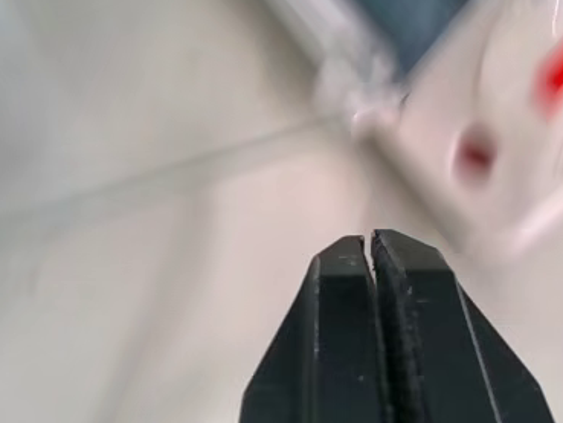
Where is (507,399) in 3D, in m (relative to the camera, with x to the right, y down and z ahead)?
(0.023, 0.020, 0.061)

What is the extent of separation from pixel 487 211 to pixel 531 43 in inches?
2.21

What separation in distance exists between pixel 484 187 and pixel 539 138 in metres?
0.027

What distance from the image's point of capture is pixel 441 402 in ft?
0.195

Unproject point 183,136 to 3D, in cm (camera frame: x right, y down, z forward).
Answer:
(-3.2, -2.5, 20.5)

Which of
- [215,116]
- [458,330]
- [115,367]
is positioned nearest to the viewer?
[458,330]

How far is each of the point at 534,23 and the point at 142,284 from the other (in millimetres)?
131

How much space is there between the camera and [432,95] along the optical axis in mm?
193

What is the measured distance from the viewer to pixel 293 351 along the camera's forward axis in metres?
0.068

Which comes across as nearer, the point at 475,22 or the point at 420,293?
the point at 420,293

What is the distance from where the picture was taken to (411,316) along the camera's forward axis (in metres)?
0.069

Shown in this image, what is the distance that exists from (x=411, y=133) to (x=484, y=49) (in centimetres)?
3.8

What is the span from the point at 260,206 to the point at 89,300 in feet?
0.205

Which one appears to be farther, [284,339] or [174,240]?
[174,240]

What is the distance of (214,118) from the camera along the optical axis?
8.43 inches

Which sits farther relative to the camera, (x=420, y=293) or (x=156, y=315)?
(x=156, y=315)

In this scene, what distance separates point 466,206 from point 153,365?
11.2 centimetres

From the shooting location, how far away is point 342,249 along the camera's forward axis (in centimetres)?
8.5

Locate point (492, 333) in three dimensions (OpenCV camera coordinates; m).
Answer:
(0.025, 0.014, 0.068)

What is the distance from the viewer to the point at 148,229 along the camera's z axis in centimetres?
18.0

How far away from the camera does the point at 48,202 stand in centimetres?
17.2

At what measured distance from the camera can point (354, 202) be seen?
0.705 feet

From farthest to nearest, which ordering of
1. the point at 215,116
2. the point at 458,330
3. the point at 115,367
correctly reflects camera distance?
the point at 215,116 > the point at 115,367 > the point at 458,330
